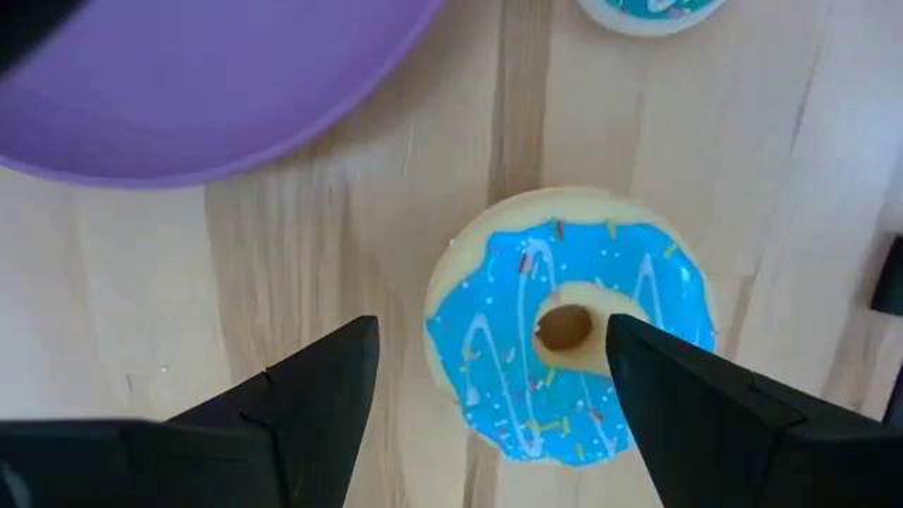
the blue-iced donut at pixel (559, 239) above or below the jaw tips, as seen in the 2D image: above
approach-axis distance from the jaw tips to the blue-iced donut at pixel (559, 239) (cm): 1.1
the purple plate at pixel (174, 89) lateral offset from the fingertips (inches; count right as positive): -3.5
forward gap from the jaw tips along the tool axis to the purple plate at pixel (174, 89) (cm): 3.8
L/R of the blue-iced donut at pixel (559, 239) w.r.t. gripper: right
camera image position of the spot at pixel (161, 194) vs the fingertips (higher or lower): higher
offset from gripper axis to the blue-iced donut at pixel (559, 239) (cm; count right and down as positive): 1.5, -2.2
